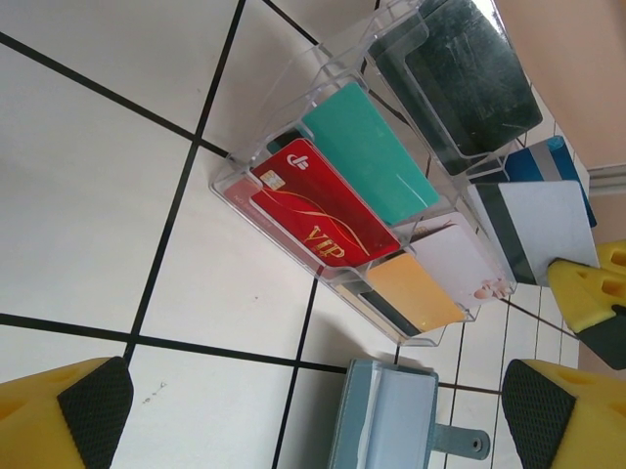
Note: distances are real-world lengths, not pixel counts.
How long would a straight line from pixel (309, 401) to pixel (457, 189) be?
approx 0.16 meters
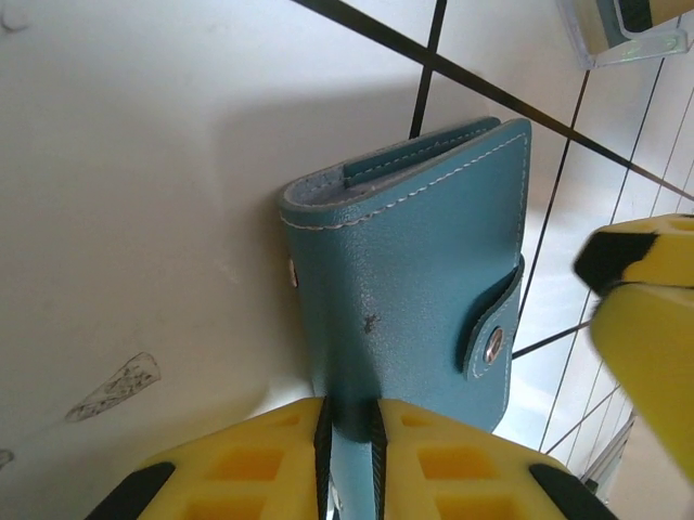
How long would a straight line from pixel (188, 268) to pixel (385, 330) be?
approx 0.04 meters
